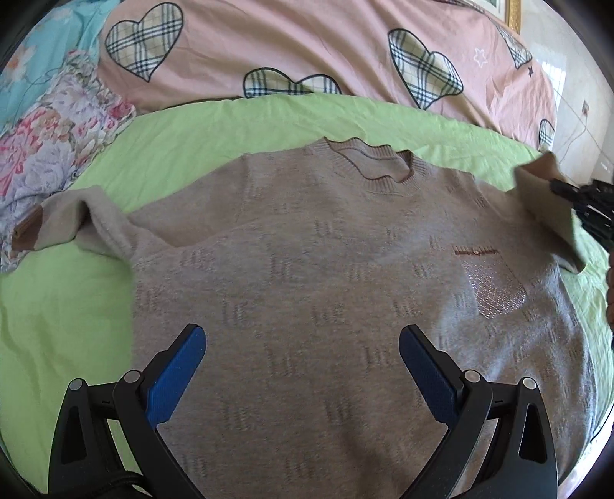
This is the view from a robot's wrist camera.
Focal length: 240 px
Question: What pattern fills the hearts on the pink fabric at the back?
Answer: The hearts are filled with a plaid check pattern.

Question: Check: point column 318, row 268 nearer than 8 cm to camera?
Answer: no

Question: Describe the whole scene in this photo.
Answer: A greyish-brown sweater is spread out on a light green sheet, with its sleeves out to either side. Pink fabric with hearts and some floral fabrics lie behind it and to the left. Two black robot grippers reach in from the bottom, and part of another black mechanism shows at the right edge.

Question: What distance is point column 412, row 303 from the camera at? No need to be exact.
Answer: around 18 cm

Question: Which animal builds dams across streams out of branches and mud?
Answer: The beaver

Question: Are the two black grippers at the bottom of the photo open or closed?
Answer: Open

